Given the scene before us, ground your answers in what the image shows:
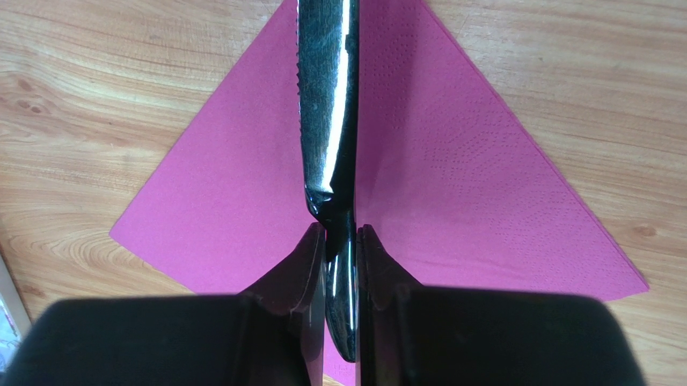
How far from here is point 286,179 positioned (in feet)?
0.52

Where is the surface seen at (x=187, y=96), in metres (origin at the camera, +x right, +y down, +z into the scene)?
(-0.063, -0.040, 0.142)

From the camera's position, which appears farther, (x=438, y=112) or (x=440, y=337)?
(x=438, y=112)

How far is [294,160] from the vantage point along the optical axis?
15.2 centimetres

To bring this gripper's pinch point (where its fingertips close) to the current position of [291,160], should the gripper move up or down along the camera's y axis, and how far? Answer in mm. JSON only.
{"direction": "up", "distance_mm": 31}

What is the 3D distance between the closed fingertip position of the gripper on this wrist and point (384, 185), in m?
0.03

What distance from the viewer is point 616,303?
0.17 metres

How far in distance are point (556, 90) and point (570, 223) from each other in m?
0.06

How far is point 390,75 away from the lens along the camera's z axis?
0.12 meters

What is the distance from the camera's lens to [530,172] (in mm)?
139

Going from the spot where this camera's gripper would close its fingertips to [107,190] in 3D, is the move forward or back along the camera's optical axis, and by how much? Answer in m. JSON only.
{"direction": "forward", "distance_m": 0.031}

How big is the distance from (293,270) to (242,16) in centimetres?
9.0

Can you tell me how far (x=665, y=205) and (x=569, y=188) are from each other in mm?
39

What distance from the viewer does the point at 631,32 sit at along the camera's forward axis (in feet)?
0.35

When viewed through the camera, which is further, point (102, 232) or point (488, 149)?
point (102, 232)

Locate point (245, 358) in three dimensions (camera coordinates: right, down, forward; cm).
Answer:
(-1.1, 1.9, 4.0)

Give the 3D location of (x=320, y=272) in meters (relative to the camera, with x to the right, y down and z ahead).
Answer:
(-0.006, 0.025, 0.107)

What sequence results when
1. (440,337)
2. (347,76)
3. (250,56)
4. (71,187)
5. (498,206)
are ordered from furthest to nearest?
(71,187), (498,206), (250,56), (347,76), (440,337)

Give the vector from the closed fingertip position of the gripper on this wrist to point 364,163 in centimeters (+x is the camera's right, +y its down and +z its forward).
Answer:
(1.2, -2.9, -0.2)

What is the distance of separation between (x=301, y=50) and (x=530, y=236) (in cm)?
12.9

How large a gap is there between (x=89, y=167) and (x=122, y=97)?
0.05 m

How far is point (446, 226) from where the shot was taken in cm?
16.1

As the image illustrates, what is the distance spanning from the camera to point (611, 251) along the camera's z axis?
0.16m

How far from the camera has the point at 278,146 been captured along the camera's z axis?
149 millimetres

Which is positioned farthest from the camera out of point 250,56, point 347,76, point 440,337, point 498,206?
point 498,206

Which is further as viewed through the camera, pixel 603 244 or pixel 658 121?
pixel 603 244

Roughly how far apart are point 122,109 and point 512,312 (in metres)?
0.17
